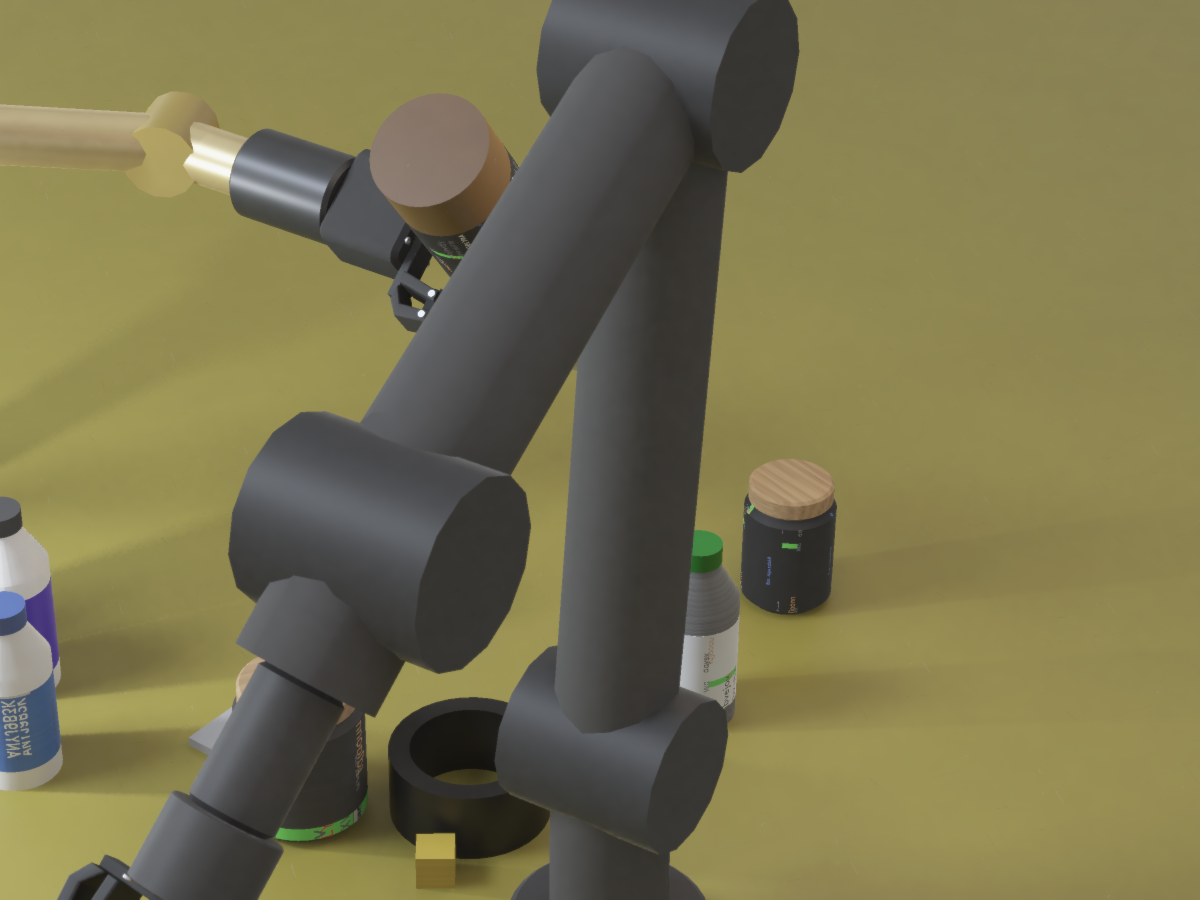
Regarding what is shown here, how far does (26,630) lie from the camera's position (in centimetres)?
179.9

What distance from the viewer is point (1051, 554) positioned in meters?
2.080

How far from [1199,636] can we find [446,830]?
56.6cm

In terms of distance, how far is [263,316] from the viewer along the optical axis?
235.6cm

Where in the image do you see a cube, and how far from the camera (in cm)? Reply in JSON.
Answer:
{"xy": [435, 861], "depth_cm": 175.1}

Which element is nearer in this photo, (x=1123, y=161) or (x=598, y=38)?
(x=598, y=38)

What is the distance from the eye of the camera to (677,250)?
145.4 centimetres

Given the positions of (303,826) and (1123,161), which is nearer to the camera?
(303,826)

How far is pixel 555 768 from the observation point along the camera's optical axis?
1.598 m

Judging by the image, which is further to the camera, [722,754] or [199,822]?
[722,754]

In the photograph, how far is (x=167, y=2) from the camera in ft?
9.483

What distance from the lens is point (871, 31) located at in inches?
112.41

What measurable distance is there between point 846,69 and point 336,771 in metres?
1.222

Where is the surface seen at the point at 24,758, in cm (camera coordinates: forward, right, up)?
(182.5, -36.4, -19.5)

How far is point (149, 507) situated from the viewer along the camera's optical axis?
6.939 feet

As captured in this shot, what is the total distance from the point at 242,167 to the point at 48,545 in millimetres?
345

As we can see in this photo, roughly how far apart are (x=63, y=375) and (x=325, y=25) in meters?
0.696

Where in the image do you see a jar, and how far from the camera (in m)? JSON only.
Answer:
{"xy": [788, 537], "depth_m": 1.970}

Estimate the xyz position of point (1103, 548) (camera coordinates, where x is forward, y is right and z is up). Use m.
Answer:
(2.088, 0.365, -0.071)
